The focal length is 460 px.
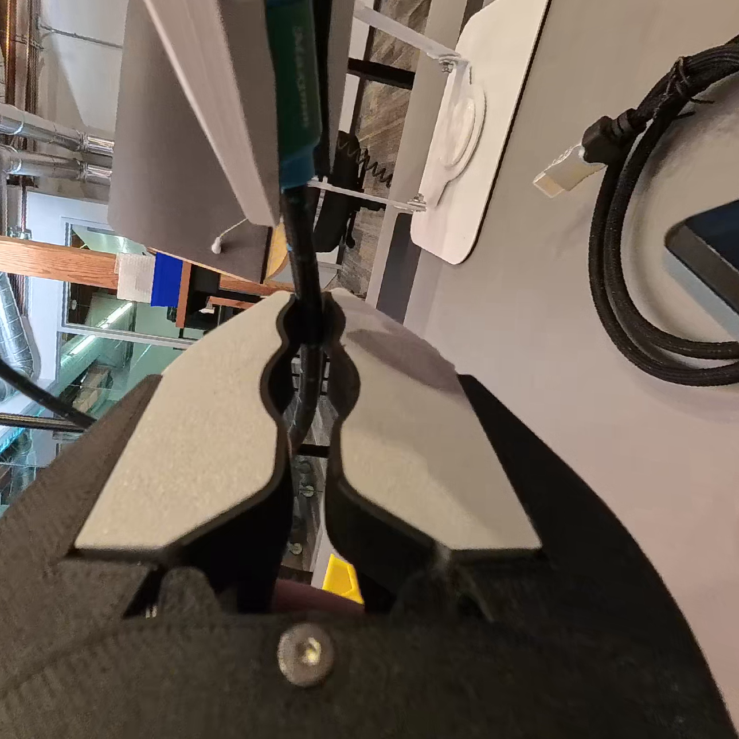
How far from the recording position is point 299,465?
439.3 centimetres

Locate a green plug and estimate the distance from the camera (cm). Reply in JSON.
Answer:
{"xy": [293, 81], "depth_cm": 7.4}

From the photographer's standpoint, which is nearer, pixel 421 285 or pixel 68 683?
pixel 68 683

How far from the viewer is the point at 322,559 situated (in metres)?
0.794

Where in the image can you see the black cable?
(305, 259)

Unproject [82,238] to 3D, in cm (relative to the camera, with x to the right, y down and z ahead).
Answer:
(-257.8, -118.0, 374.3)

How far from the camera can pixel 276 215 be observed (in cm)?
8.8

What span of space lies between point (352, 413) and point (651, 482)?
193 millimetres

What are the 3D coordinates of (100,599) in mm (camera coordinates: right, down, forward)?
(-34, 28, 56)

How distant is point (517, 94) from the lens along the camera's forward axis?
0.355m

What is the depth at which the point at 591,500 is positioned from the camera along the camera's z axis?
76mm

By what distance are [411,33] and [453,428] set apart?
1.452 feet

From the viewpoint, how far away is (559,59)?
317mm

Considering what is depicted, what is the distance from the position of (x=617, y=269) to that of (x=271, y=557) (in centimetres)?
22.9

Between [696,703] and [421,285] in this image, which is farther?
[421,285]

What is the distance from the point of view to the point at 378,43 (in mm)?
3927

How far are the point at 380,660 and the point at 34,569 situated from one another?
0.148 ft

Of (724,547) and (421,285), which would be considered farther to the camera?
(421,285)

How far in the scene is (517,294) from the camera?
0.336 meters
